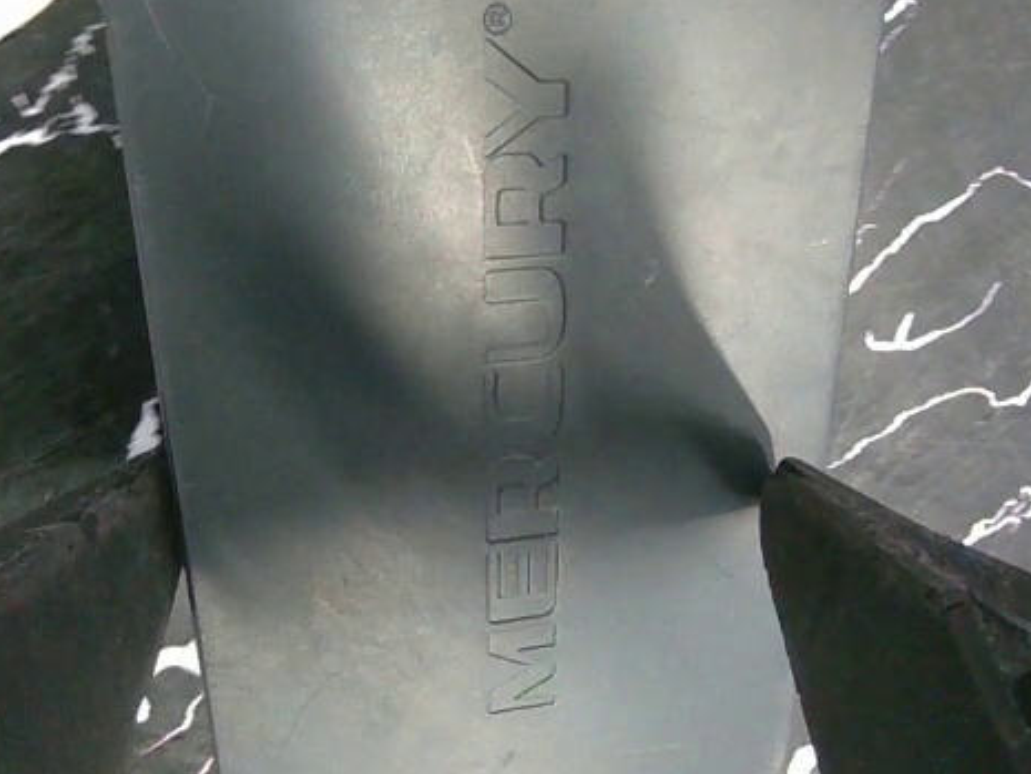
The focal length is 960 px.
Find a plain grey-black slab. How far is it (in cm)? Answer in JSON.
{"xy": [493, 38], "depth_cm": 11.4}
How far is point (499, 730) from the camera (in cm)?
15.0
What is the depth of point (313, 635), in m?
0.138
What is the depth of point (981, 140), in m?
0.166
